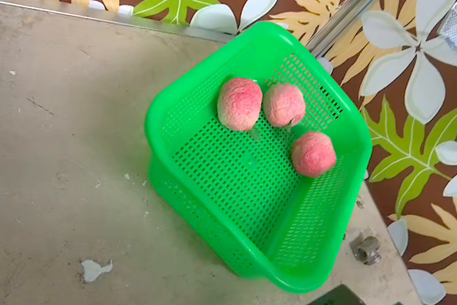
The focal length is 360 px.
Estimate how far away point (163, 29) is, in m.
0.595
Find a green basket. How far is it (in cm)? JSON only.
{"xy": [271, 218], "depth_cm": 52.1}
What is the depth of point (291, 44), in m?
0.584
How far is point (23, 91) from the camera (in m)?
0.398
